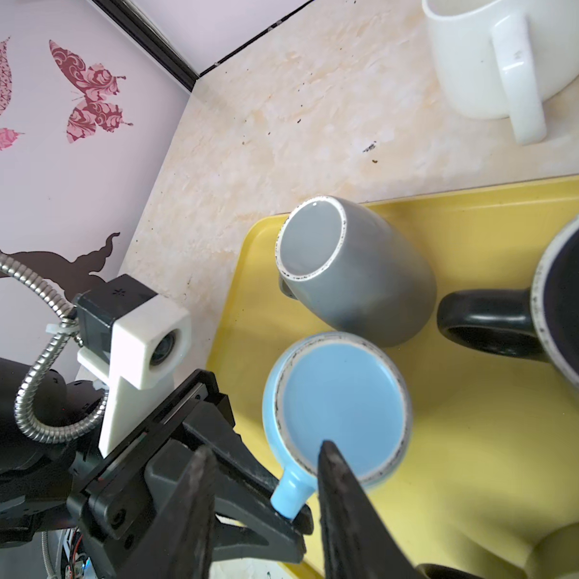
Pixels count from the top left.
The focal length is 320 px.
What distance lies between the grey mug at 352,270 and the tips of the gripper?
Options: 0.225 metres | 0.106 metres | 0.050 metres
0.106 metres
How much further along its pointing direction must the tool tip go to reach the level of the yellow tray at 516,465?
Options: 0.015 metres | 0.029 metres | 0.053 metres
0.053 metres
Tell me whether the light blue mug at 336,394 is left or right of the end effector.
Options: left | right
right
